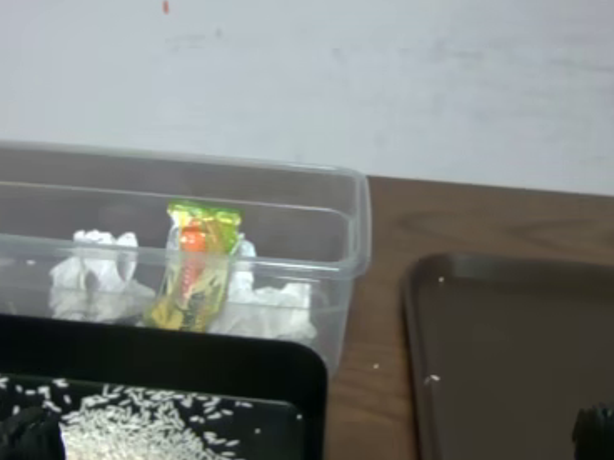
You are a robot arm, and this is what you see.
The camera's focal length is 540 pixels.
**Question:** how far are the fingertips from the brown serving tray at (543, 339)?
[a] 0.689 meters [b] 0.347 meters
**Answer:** [b] 0.347 meters

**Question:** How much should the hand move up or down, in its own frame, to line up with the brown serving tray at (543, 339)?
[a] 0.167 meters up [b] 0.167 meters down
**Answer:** [b] 0.167 meters down

